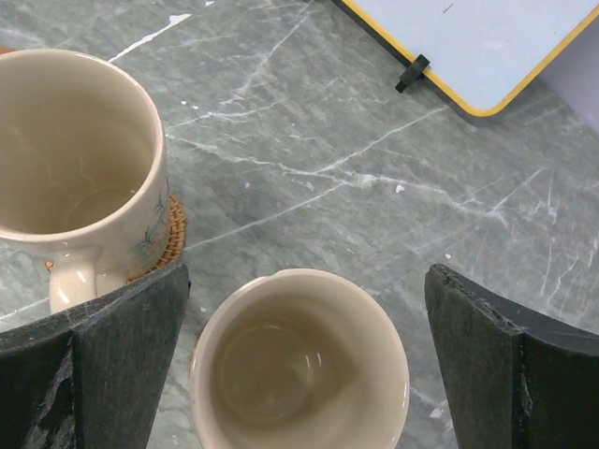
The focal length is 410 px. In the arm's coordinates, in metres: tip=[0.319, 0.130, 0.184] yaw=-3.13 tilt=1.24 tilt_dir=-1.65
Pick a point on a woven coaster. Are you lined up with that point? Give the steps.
Woven coaster: at (172, 253)
Where the gripper would land if lowered straight down: (285, 295)
Error right in the image ≈ -0.066 m
Error up in the image ≈ 0.052 m
Image right, in the arm's axes = (cos(yaw), sin(yaw)) = (cos(-3.13), sin(-3.13)) = (-1.000, -0.012)
Image up, in the arm's axes = (-sin(yaw), cos(yaw)) = (0.012, -1.000)
Move = error right × image right + error up × image up = -0.066 × (-1.000, -0.012) + 0.052 × (0.012, -1.000) = (0.067, -0.051) m
Target = tip + move = (0.319, 0.130) + (0.067, -0.051) = (0.386, 0.079) m
Length of the move = √(0.067² + (-0.051)²) = 0.084 m
Lined up (within 0.02 m)? 0.084 ≥ 0.02, so no
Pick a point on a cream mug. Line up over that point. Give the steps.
Cream mug: at (42, 147)
Where the gripper would land if lowered straight down: (285, 295)
Error right in the image ≈ -0.132 m
Error up in the image ≈ 0.082 m
Image right, in the arm's axes = (cos(yaw), sin(yaw)) = (cos(-3.13), sin(-3.13)) = (-1.000, -0.012)
Image up, in the arm's axes = (-sin(yaw), cos(yaw)) = (0.012, -1.000)
Move = error right × image right + error up × image up = -0.132 × (-1.000, -0.012) + 0.082 × (0.012, -1.000) = (0.133, -0.080) m
Target = tip + move = (0.319, 0.130) + (0.133, -0.080) = (0.452, 0.050) m
Length of the move = √(0.133² + (-0.080)²) = 0.155 m
Lined up before moving (within 0.02 m)? 0.155 ≥ 0.02, so no
